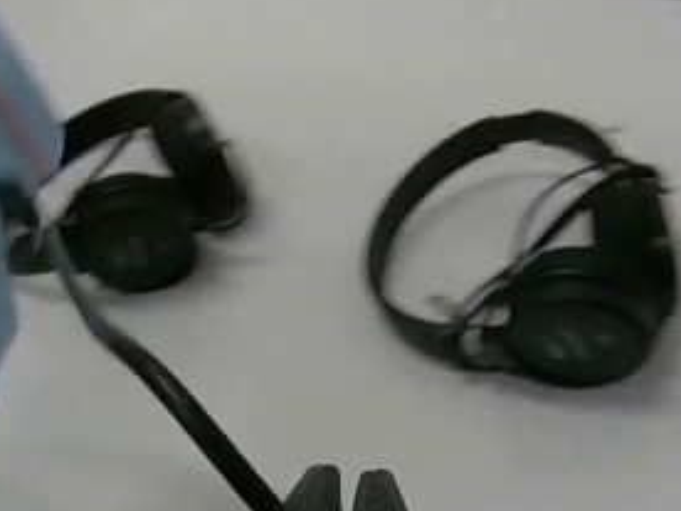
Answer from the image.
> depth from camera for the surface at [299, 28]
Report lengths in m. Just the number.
0.719
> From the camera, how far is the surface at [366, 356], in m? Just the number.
0.484
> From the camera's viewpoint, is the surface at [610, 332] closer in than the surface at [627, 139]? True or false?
True
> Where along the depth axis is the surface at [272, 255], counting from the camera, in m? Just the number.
0.551
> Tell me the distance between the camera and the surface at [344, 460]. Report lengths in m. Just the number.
0.442
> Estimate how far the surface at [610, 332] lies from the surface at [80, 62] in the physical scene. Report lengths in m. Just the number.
0.483
